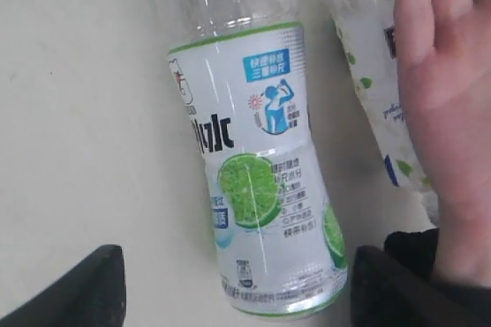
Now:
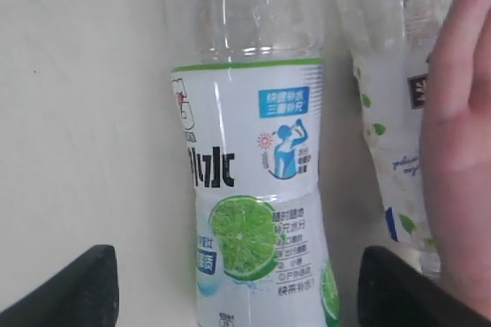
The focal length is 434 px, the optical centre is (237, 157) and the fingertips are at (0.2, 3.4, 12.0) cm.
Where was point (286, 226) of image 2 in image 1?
[284, 176]
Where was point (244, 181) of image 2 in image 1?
[241, 140]
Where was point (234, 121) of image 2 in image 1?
[226, 89]
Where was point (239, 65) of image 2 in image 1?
[224, 38]
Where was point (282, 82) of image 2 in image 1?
[263, 47]
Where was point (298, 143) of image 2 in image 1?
[286, 100]
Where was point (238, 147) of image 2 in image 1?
[233, 111]
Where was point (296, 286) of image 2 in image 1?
[299, 227]
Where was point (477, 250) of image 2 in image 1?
[462, 177]
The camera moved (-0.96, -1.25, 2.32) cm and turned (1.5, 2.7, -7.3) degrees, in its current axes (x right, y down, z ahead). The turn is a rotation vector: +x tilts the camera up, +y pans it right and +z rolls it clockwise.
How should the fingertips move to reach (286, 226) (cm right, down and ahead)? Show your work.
Match in image 1: (284, 176)
Lens distortion: small
Without the rotation = (284, 176) rotated by (-1.5, -2.7, 7.3) degrees = (260, 192)
Parallax in y = 192 - 226 = -34 px
Pixels from centre = 192 - 157 = 35 px
Depth = (focal length * move down - pixels from centre * move ahead) / parallax = (434 * (-1.25) - 35 * 2.32) / (-34) = (-542.5 - 81.2) / (-34) = -623.7 / (-34) = 18.3 cm
Right of the camera = (x - centre x) * depth / focal length = (286 - 237) * 18.3 / 434 = 2.1 cm
Down from the camera = (y - centre y) * depth / focal length = (226 - 157) * 18.3 / 434 = 2.9 cm
From the fingertips = (right, down, depth) - fingertips = (2.1, 2.9, 18.3) - (0.2, 3.4, 12.0) = (1.9, -0.5, 6.3) cm
If I closed now, would that point be between the fingertips? no
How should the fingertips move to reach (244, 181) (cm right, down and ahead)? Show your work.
Match in image 1: (241, 140)
Lens distortion: small
Without the rotation = (241, 140) rotated by (-1.5, -2.7, 7.3) degrees = (222, 151)
Parallax in y = 151 - 181 = -30 px
Pixels from centre = 151 - 157 = -6 px
Depth = (focal length * move down - pixels from centre * move ahead) / parallax = (434 * (-1.25) - (-6) * 2.32) / (-30) = (-542.5 - (-13.92)) / (-30) = -528.58 / (-30) = 17.6 cm
Right of the camera = (x - centre x) * depth / focal length = (244 - 237) * 17.6 / 434 = 0.3 cm
Down from the camera = (y - centre y) * depth / focal length = (181 - 157) * 17.6 / 434 = 1.0 cm
From the fingertips = (right, down, depth) - fingertips = (0.3, 1.0, 17.6) - (0.2, 3.4, 12.0) = (0.1, -2.4, 5.6) cm
If I closed now, would that point be between the fingertips? no
